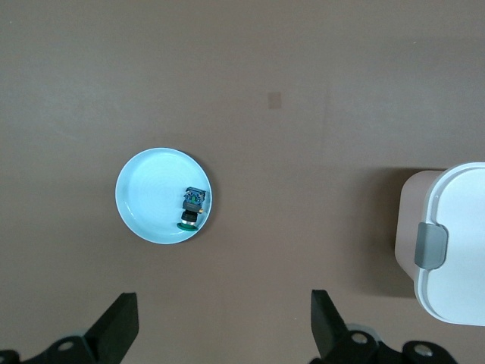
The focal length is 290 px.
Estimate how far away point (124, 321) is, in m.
0.134
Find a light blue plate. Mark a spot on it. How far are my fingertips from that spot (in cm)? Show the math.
Where the fingertips would meet: pixel (226, 296), depth ≈ 16.4 cm
Light blue plate: pixel (154, 180), depth ≈ 56.2 cm
Ahead = object depth − fingertip depth = 56.2 − 16.4 = 39.8 cm
Right of the fingertips ≈ -16.4 cm
Down from the fingertips ≈ -7.2 cm
Distance = √(ahead² + right² + down²) = √(39.8² + (-16.4)² + (-7.2)²) = 43.6 cm
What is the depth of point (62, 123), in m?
0.559
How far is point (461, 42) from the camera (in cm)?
50.6
